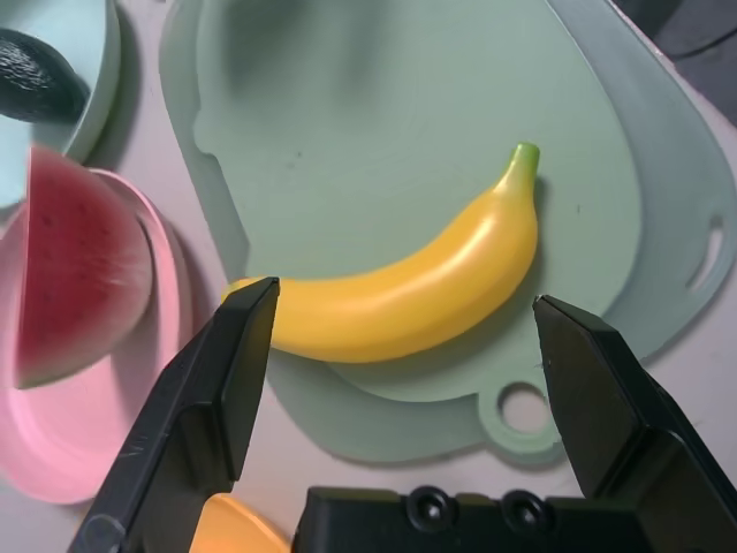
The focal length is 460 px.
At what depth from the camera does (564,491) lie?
16.7 cm

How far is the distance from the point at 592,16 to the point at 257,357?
18.5 centimetres

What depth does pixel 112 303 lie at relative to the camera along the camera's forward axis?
254mm

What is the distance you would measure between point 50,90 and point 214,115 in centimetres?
12.8

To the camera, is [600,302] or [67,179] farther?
[67,179]

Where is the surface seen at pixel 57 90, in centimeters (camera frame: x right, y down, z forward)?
(-21.1, -12.9, 31.0)

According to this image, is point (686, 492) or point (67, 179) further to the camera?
point (67, 179)

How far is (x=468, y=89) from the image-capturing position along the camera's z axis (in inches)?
8.03

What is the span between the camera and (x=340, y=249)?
0.224m

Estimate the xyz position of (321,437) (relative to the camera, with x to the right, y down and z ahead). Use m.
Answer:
(-0.021, 0.075, 0.216)

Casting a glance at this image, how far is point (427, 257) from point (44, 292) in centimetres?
19.7

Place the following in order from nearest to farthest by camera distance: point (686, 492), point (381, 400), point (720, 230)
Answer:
1. point (686, 492)
2. point (720, 230)
3. point (381, 400)

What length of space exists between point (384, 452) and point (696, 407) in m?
0.118

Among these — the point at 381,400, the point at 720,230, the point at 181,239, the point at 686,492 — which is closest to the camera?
the point at 686,492

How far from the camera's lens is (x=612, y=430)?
0.083 meters

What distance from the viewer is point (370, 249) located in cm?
21.6

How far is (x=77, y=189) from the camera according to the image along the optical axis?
258 millimetres

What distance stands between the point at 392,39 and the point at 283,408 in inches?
7.53

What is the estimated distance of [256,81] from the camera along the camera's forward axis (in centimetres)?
26.7

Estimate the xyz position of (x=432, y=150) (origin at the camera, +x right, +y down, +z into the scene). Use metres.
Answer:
(0.030, -0.059, 0.208)

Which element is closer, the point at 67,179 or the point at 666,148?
the point at 666,148

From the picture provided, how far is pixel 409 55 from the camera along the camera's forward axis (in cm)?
22.1

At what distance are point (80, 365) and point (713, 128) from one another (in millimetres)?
299
